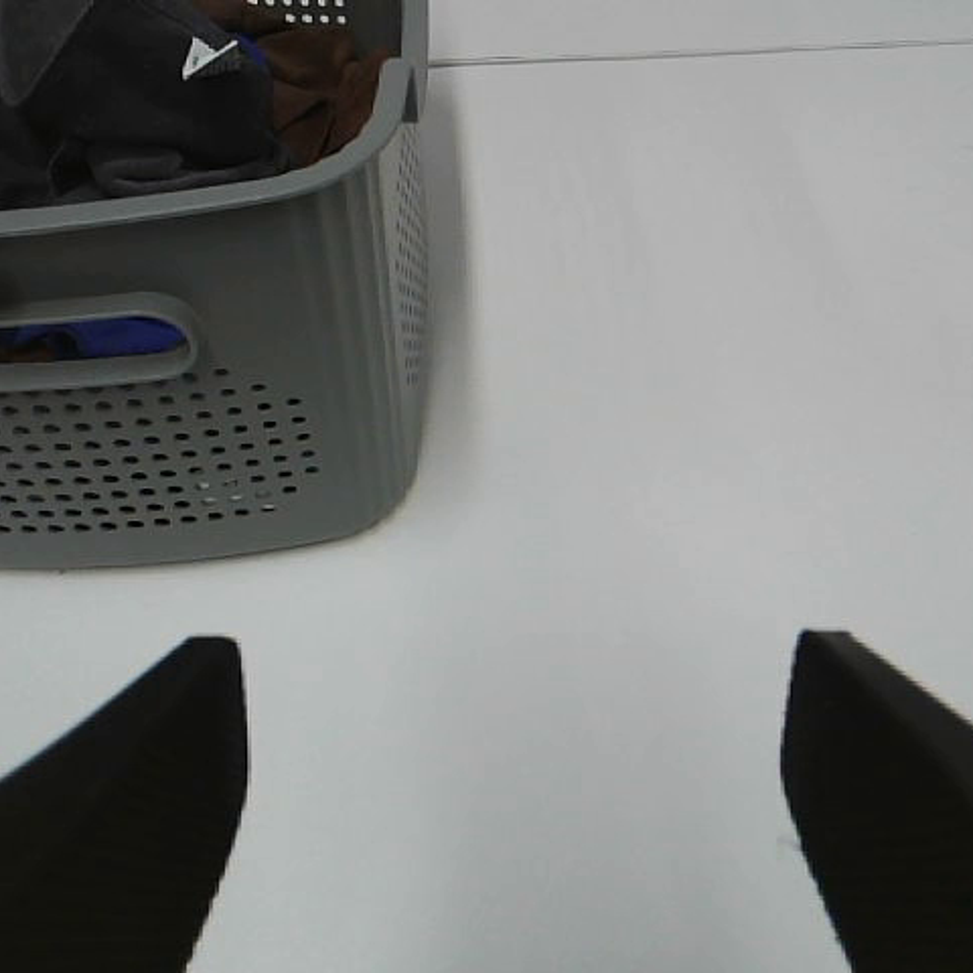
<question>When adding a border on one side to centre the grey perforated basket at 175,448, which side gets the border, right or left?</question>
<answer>left</answer>
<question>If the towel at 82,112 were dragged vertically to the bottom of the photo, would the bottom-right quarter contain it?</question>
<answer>no</answer>
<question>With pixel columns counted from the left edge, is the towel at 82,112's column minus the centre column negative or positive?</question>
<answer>negative</answer>
